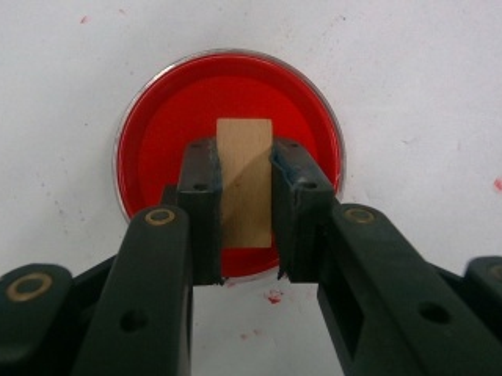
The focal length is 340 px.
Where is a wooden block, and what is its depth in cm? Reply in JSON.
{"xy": [243, 133], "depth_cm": 10.2}
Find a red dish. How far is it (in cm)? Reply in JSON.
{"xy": [234, 83], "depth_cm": 11.7}
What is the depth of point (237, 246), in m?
0.104
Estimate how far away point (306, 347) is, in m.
0.129
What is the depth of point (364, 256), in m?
0.064
